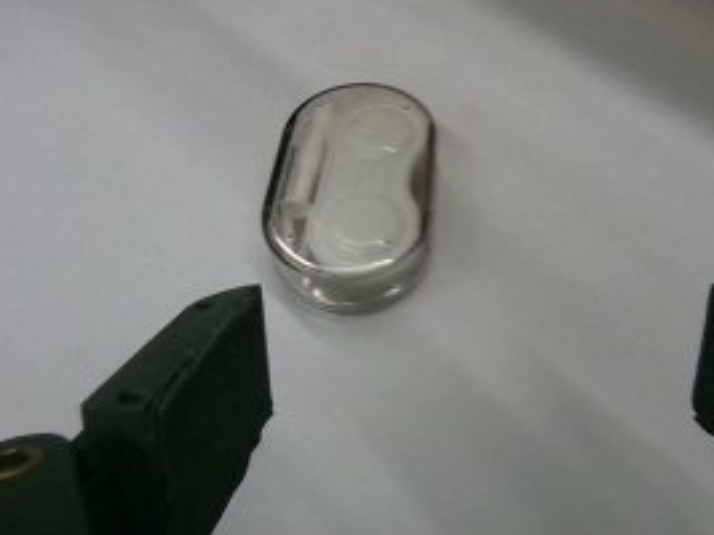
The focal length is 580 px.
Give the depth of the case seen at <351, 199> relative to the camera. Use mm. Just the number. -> 139
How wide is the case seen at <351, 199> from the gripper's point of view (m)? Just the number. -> 0.040
